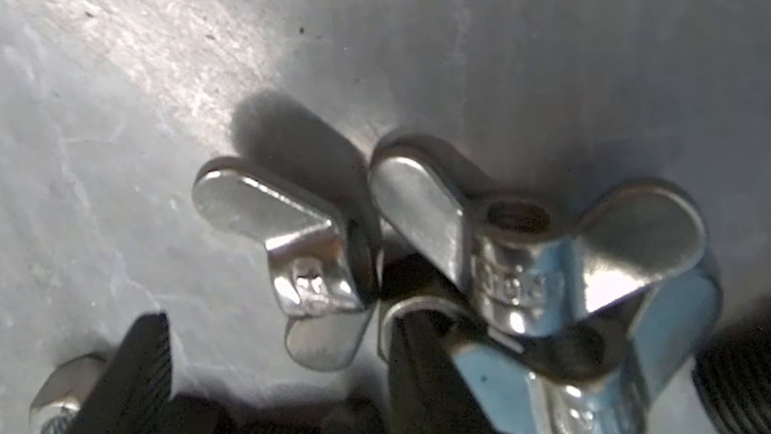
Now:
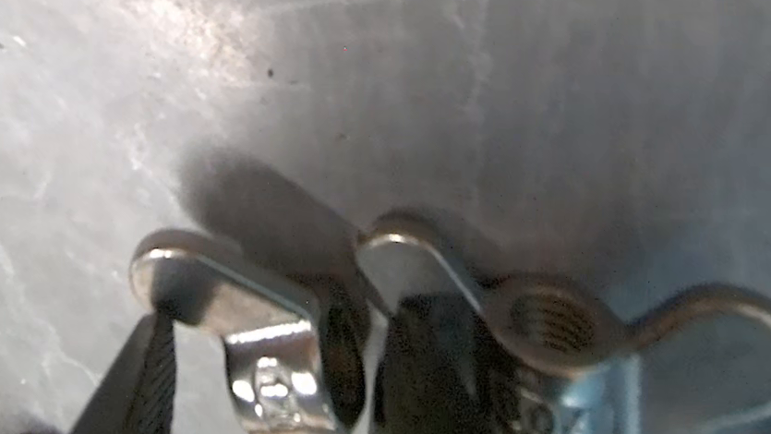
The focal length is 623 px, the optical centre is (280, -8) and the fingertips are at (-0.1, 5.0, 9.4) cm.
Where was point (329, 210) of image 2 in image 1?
[348, 141]
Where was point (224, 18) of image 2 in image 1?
out of view
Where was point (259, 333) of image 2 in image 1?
[295, 235]
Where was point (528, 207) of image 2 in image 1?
[502, 133]
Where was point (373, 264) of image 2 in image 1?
[381, 183]
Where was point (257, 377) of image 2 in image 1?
[294, 272]
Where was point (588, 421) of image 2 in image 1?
[545, 285]
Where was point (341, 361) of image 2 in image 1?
[360, 259]
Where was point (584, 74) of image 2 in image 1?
[541, 24]
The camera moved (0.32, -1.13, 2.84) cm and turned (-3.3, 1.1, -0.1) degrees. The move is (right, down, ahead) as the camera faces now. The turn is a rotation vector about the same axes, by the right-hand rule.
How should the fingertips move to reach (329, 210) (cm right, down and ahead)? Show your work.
Same point in image 1: (348, 141)
Lens distortion: small
Without the rotation = (348, 141) rotated by (3.3, -1.1, 0.1) degrees = (335, 103)
Parallax in y = 103 − 210 = -107 px
Pixels from centre = 103 − (-8) = 111 px
Depth = (focal length × move down − pixels from centre × move ahead) ÷ parallax = (623 × (-1.13) − 111 × 2.84) ÷ (-107) = (-703.99 − 315.24) ÷ (-107) = -1019.23 ÷ (-107) = 9.5 cm
Right of the camera ≈ 0.7 cm
Down from the camera ≈ 3.1 cm
Offset = (right, down, depth) − fingertips = (0.7, 3.1, 9.5) − (-0.1, 5.0, 9.4) = (0.8, -1.9, 0.1) cm
Between the fingers? maybe
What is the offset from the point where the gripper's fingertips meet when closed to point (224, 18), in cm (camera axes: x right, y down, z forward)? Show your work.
Same point in image 1: out of view, so can't triangulate
Depth ≈ 9.3 cm
Right of the camera = (x − centre x) × depth ÷ focal length = (224 − 280) × 9.3 ÷ 623 = -0.8 cm
Down from the camera = (y − centre y) × depth ÷ focal length = (18 − (-8)) × 9.3 ÷ 623 = 0.4 cm
Offset = (right, down, depth) − fingertips = (-0.8, 0.4, 9.3) − (-0.1, 5.0, 9.4) = (-0.7, -4.6, -0.1) cm
Between the fingers? no
